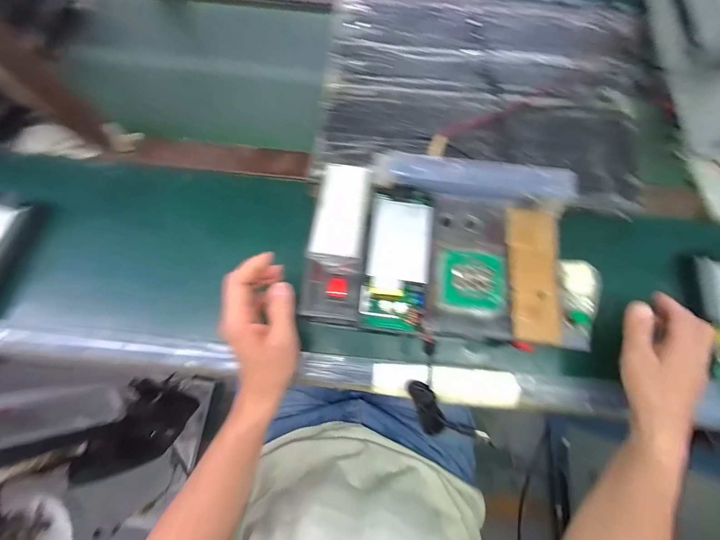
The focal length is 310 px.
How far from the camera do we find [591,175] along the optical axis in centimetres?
44.9

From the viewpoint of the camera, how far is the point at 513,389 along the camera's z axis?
390 mm

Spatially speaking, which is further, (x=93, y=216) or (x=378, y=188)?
(x=93, y=216)

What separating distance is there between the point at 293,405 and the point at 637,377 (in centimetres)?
47.5

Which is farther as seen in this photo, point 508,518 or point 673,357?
point 508,518

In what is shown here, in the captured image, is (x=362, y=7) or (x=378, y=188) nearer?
(x=378, y=188)

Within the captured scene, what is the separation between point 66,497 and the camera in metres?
0.657

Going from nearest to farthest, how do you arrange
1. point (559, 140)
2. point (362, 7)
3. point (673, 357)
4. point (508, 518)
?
1. point (673, 357)
2. point (559, 140)
3. point (362, 7)
4. point (508, 518)

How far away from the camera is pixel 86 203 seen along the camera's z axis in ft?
1.536

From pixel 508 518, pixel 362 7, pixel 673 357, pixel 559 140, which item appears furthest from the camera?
pixel 508 518

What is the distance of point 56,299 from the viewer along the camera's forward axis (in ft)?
1.553

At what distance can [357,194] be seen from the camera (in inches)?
15.47

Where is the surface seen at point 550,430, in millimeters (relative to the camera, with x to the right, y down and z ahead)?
(644, 541, 1045)

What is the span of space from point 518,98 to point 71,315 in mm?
793

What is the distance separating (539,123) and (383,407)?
1.727 feet

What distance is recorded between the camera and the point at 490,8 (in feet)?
1.797

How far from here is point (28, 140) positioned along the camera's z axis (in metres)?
0.484

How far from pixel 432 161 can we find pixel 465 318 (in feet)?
0.612

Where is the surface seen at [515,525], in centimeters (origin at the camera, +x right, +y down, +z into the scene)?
(54.1, 88.8, 107.7)

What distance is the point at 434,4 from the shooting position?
53.8 centimetres

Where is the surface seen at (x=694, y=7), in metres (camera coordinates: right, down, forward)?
(0.511, -0.402, 0.473)

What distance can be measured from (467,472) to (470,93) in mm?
610

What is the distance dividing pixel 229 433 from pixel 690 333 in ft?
1.713
